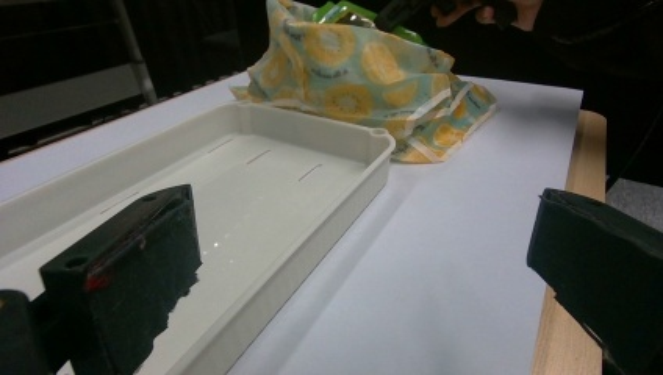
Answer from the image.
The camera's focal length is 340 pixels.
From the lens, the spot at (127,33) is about 141.5 cm away.
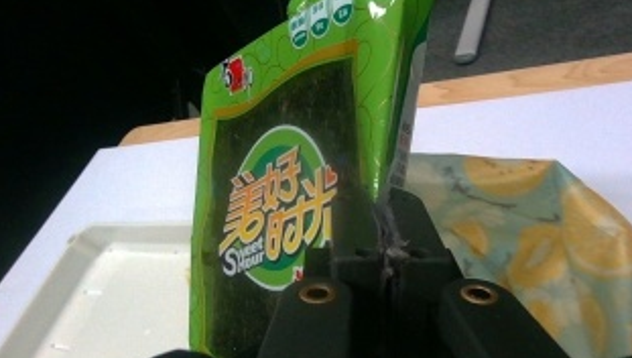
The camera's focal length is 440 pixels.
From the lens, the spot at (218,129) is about 19.6 cm away.
